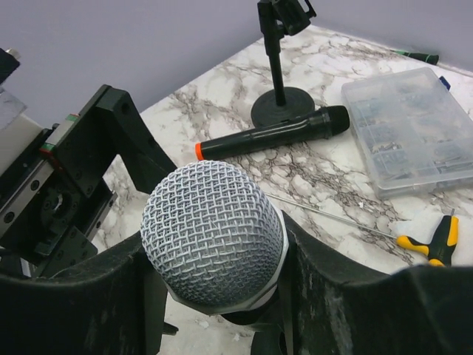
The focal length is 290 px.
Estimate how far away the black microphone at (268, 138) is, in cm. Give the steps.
True span ≈ 23.8 cm
Opposite edges: (199, 159), (348, 116)
Apparent span = √((348 - 199)² + (159 - 116)²) = 155 px
Depth = focal length × true span / apparent span = 290 × 23.8 / 155 = 44.5 cm
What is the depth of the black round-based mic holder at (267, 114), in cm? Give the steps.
True span ≈ 10.7 cm
Opposite edges: (250, 113), (310, 96)
Apparent span = √((310 - 250)² + (113 - 96)²) = 62 px
Depth = focal length × true span / apparent span = 290 × 10.7 / 62 = 50.0 cm
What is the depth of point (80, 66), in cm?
54.8
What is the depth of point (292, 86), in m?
0.556
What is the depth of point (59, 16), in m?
0.489
